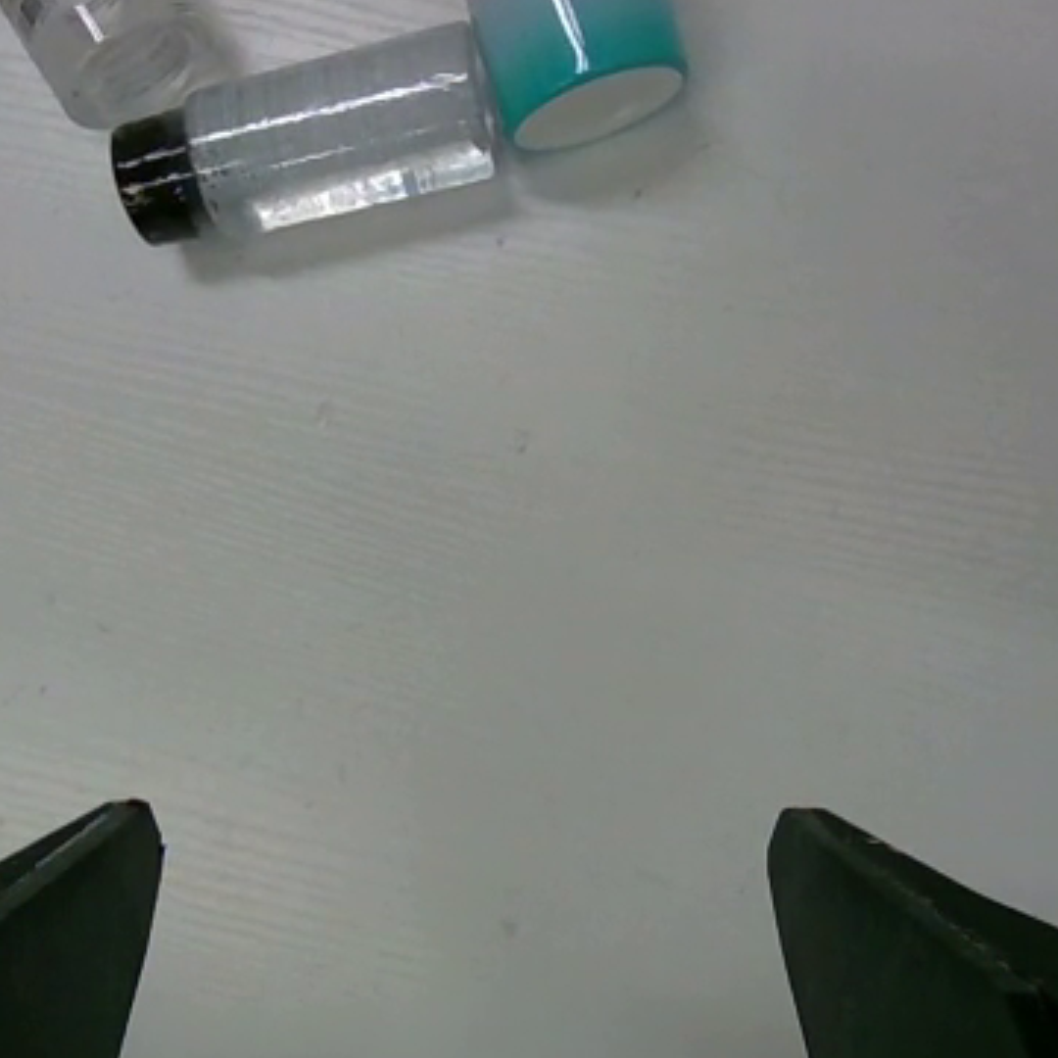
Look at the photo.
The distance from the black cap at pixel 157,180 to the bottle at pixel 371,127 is 0.053 meters.
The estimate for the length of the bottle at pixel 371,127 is 0.090 meters.
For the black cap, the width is 0.020 meters.
